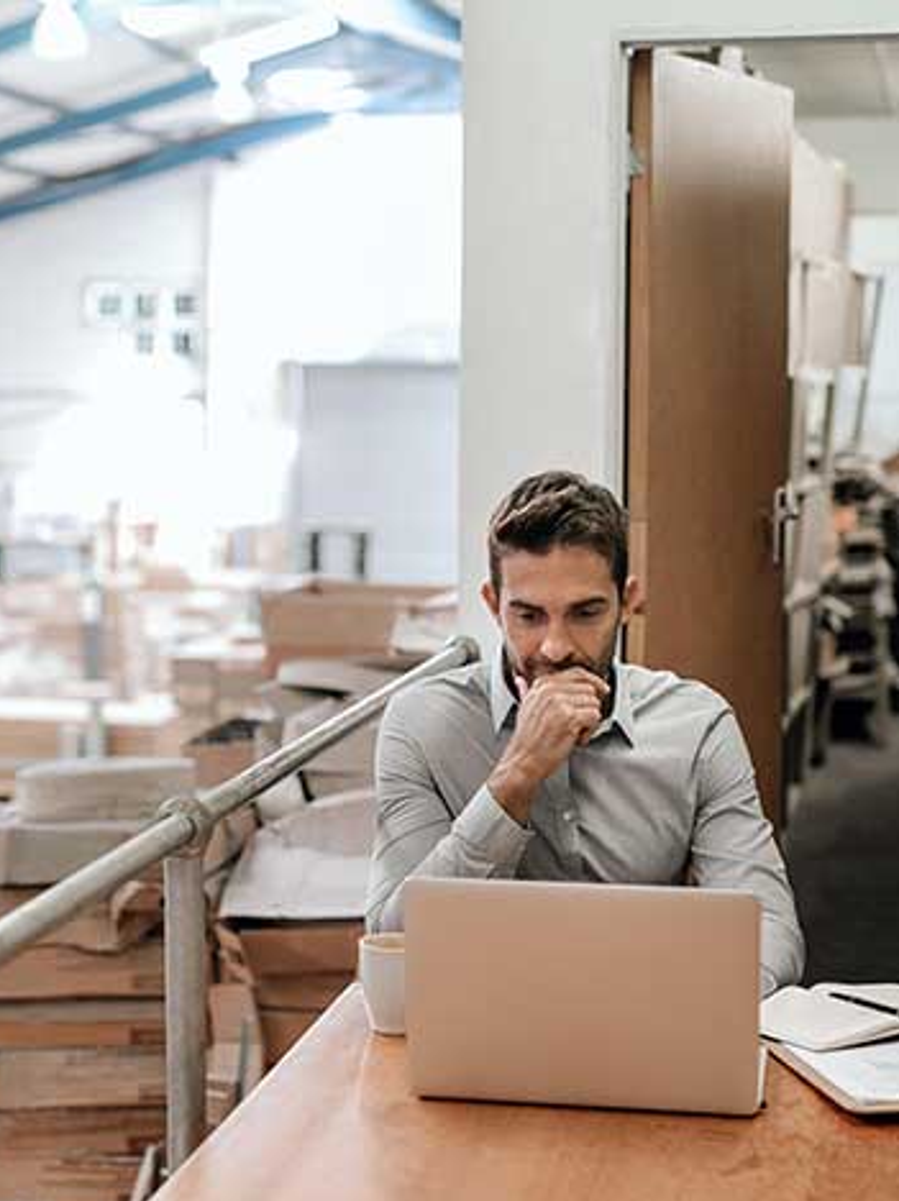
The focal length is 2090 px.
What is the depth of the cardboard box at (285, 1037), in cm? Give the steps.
Edge pixels: (259, 1012), (319, 1012)
Real size ≈ 10.8 cm
Size in the image = 319 − 259 = 60 px
Distance = focal length × real size ÷ size in the image = 2090 × 10.8 ÷ 60 = 376.2 cm
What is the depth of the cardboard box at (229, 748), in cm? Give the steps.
Edge pixels: (187, 756), (262, 724)
Real size ≈ 17.9 cm
Size in the image = √((262 − 187)² + (756 − 724)²) = 82 px
Distance = focal length × real size ÷ size in the image = 2090 × 17.9 ÷ 82 = 456.2 cm
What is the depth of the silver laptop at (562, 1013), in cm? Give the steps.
Edge pixels: (406, 991), (760, 1004)
Real size ≈ 29.1 cm
Size in the image = √((760 − 406)² + (1004 − 991)²) = 354 px
Distance = focal length × real size ÷ size in the image = 2090 × 29.1 ÷ 354 = 171.8 cm
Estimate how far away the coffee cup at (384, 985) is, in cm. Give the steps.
Edge pixels: (381, 934), (381, 1035)
Real size ≈ 9.5 cm
Size in the image = 1035 − 934 = 101 px
Distance = focal length × real size ÷ size in the image = 2090 × 9.5 ÷ 101 = 196.6 cm
